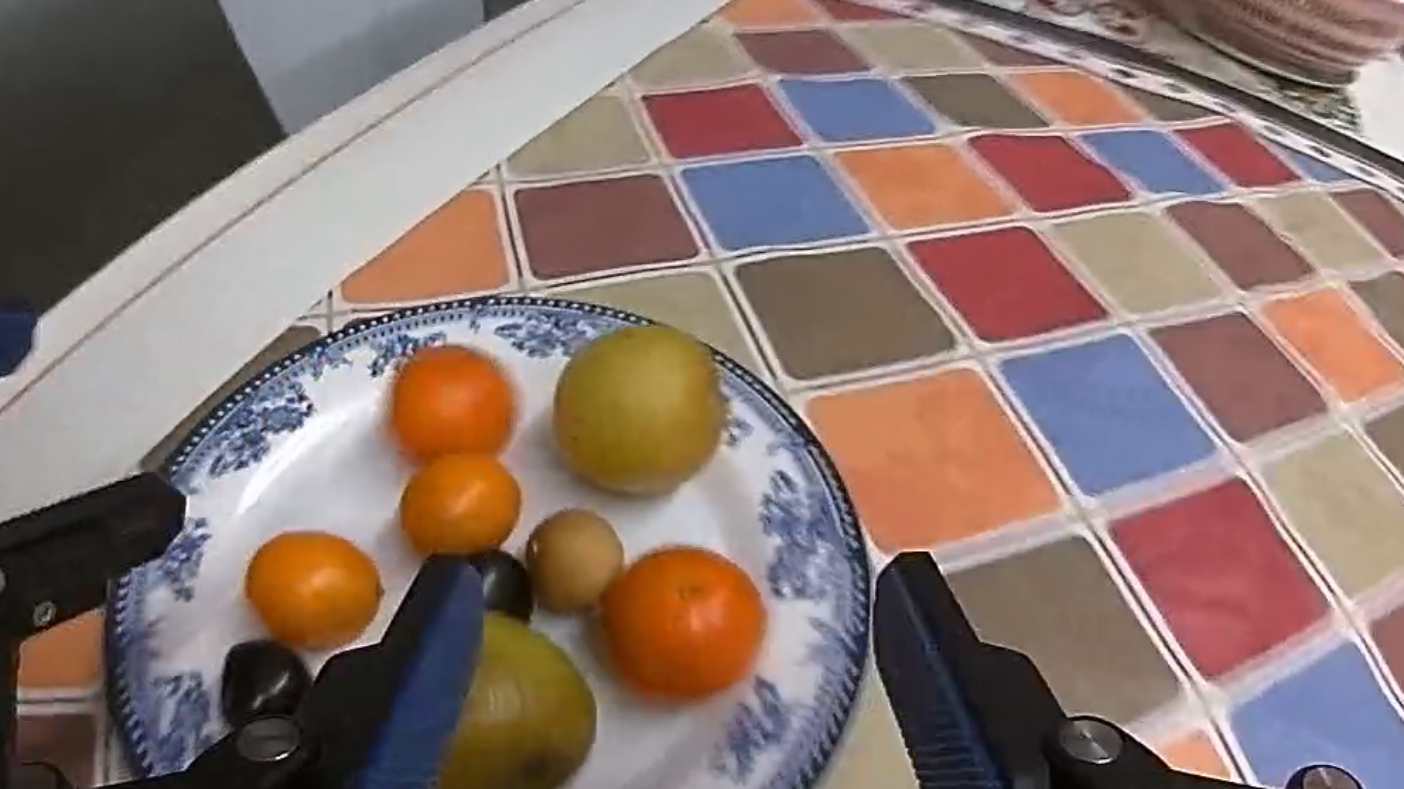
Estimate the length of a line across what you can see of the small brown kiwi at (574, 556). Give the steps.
Real size ≈ 2.7 cm
Edges: (574, 511), (574, 614)
Size in the image = 614 - 511 = 103 px
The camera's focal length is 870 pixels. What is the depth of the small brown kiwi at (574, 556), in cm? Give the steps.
Distance from the camera = focal length · real size / size in the image = 870 · 2.7 / 103 = 22.8 cm
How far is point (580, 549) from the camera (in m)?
0.217
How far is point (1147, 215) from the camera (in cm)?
38.2
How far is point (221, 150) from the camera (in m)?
0.686
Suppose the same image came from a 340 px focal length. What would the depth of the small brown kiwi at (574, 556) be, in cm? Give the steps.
Distance from the camera = focal length · real size / size in the image = 340 · 2.7 / 103 = 8.9 cm
